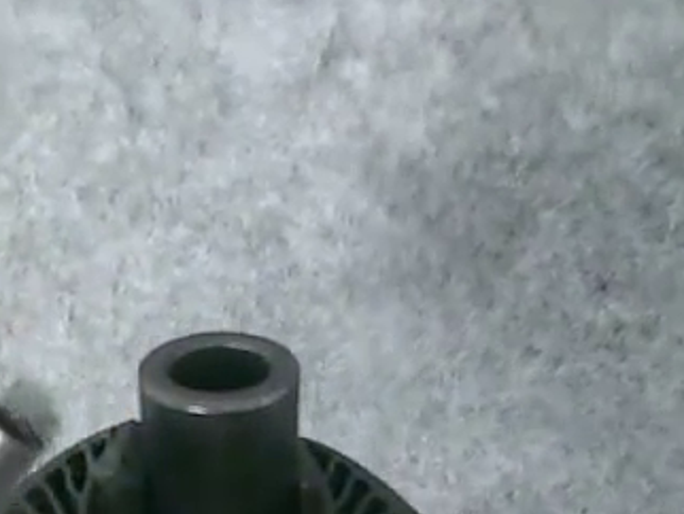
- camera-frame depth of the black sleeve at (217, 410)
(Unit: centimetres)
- About 11.0 centimetres.
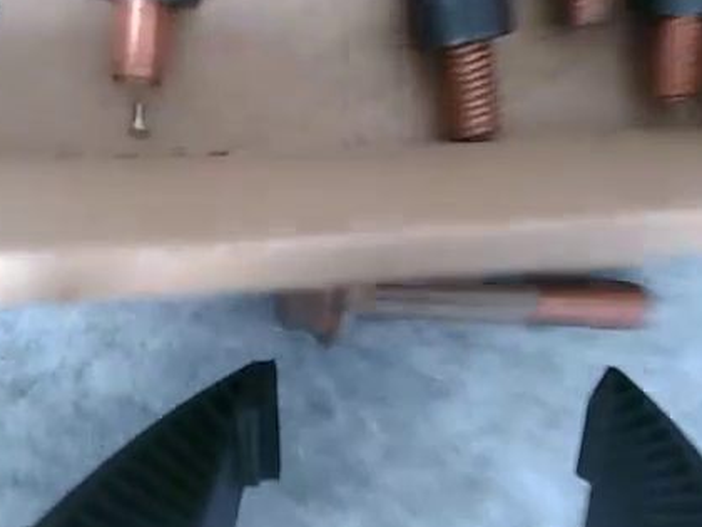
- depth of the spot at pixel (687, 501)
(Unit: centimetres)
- About 9.7 centimetres.
